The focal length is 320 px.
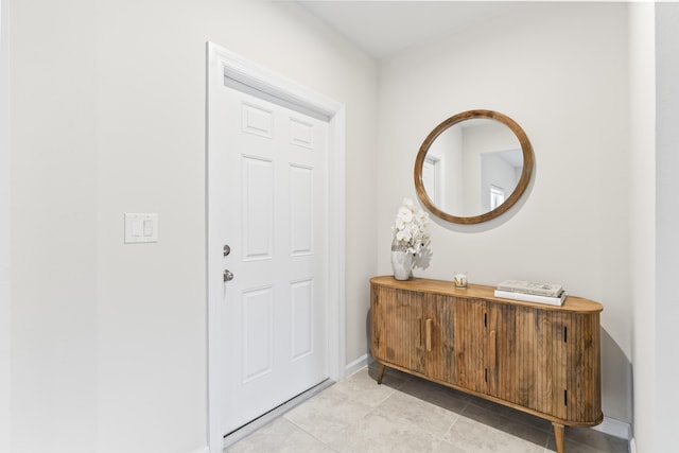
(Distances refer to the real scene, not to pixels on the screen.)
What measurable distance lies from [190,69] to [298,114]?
2.55 feet

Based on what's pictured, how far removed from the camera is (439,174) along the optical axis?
2391mm

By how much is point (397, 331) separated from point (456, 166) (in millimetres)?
1250

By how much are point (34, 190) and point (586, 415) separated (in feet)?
8.15

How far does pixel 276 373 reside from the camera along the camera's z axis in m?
2.03

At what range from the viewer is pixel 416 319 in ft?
6.72

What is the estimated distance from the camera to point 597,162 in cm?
178

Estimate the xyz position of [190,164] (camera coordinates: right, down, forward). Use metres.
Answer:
(-0.71, -0.29, 1.51)

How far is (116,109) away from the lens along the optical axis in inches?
50.6

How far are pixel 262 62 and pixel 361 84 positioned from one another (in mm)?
976

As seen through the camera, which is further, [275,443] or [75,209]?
[275,443]

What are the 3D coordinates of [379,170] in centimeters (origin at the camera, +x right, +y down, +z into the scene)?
(34, -48, 271)

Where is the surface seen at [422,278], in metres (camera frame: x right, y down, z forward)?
(0.64, 0.40, 2.43)

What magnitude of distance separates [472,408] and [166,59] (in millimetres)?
2557

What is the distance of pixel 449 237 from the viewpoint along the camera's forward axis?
232cm

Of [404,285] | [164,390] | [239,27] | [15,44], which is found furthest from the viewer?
[404,285]

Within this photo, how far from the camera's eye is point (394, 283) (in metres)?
2.21

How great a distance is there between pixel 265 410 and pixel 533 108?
2.50 m

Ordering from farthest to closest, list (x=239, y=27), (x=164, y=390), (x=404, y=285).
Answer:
(x=404, y=285) > (x=239, y=27) > (x=164, y=390)

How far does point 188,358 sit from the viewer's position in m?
1.51

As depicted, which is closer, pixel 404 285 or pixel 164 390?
pixel 164 390

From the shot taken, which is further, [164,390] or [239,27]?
[239,27]

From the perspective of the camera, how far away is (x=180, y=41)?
4.83 ft
